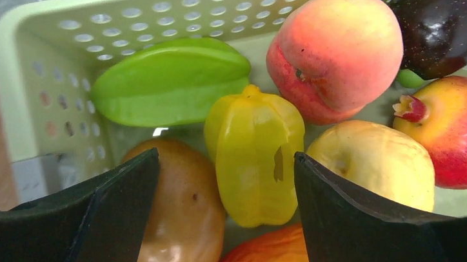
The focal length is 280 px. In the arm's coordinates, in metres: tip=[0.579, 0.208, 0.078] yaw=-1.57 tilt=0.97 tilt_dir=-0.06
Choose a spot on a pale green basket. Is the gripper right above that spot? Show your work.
Pale green basket: pixel (119, 0)
Where the gripper would land: (224, 156)
Offset right in the image ≈ -0.049 m
Offset up in the image ≈ 0.071 m
Image right, in the arm's axes = (cos(yaw), sin(yaw)) = (cos(-1.57), sin(-1.57)) = (0.001, -1.000)
Image up, in the arm's axes = (-sin(yaw), cos(yaw)) = (1.000, 0.001)
Move = offset right × image right + offset up × image up = -0.049 × (0.001, -1.000) + 0.071 × (1.000, 0.001) = (0.071, 0.049) m
Goal = tip + move = (0.579, 0.208) + (0.071, 0.049) = (0.650, 0.257) m
Length of the move = √(0.071² + 0.049²) = 0.086 m
Lined up (within 0.02 m)? 0.086 ≥ 0.02, so no
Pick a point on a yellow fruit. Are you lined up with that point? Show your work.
Yellow fruit: pixel (253, 161)
Where the gripper would land: (224, 156)
Offset right in the image ≈ 0.016 m
Offset up in the image ≈ -0.002 m
Image right, in the arm's axes = (cos(yaw), sin(yaw)) = (cos(-1.57), sin(-1.57)) = (0.001, -1.000)
Image up, in the arm's axes = (-sin(yaw), cos(yaw)) = (1.000, 0.001)
Move = offset right × image right + offset up × image up = 0.016 × (0.001, -1.000) + (-0.002) × (1.000, 0.001) = (-0.002, -0.016) m
Goal = tip + move = (0.579, 0.208) + (-0.002, -0.016) = (0.577, 0.192) m
Length of the move = √((-0.002)² + (-0.016)²) = 0.016 m
Lined up (within 0.02 m)? 0.016 < 0.02, so yes
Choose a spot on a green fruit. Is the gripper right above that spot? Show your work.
Green fruit: pixel (169, 84)
Where the gripper would land: (224, 156)
Offset right in the image ≈ -0.030 m
Offset up in the image ≈ 0.041 m
Image right, in the arm's axes = (cos(yaw), sin(yaw)) = (cos(-1.57), sin(-1.57)) = (0.001, -1.000)
Image up, in the arm's axes = (-sin(yaw), cos(yaw)) = (1.000, 0.001)
Move = offset right × image right + offset up × image up = -0.030 × (0.001, -1.000) + 0.041 × (1.000, 0.001) = (0.041, 0.030) m
Goal = tip + move = (0.579, 0.208) + (0.041, 0.030) = (0.620, 0.238) m
Length of the move = √(0.041² + 0.030²) = 0.051 m
Lined up (within 0.02 m)? 0.051 ≥ 0.02, so no
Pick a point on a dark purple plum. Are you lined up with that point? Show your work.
Dark purple plum: pixel (444, 26)
Where the gripper would land: (224, 156)
Offset right in the image ≈ 0.132 m
Offset up in the image ≈ 0.078 m
Image right, in the arm's axes = (cos(yaw), sin(yaw)) = (cos(-1.57), sin(-1.57)) = (0.001, -1.000)
Image up, in the arm's axes = (-sin(yaw), cos(yaw)) = (1.000, 0.001)
Move = offset right × image right + offset up × image up = 0.132 × (0.001, -1.000) + 0.078 × (1.000, 0.001) = (0.078, -0.132) m
Goal = tip + move = (0.579, 0.208) + (0.078, -0.132) = (0.657, 0.076) m
Length of the move = √(0.078² + (-0.132)²) = 0.153 m
Lined up (within 0.02 m)? 0.153 ≥ 0.02, so no
